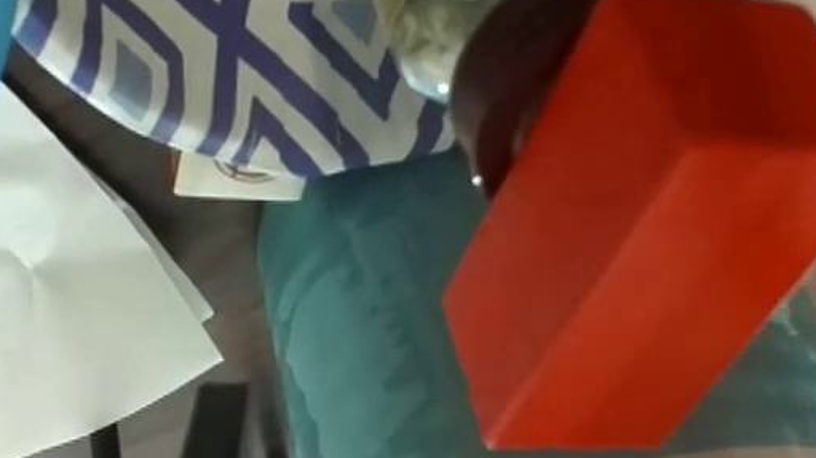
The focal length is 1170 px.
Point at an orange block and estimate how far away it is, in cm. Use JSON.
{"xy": [706, 160], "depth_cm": 12.4}
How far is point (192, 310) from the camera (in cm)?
32.1
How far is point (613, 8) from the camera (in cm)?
13.6
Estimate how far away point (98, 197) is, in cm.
29.6
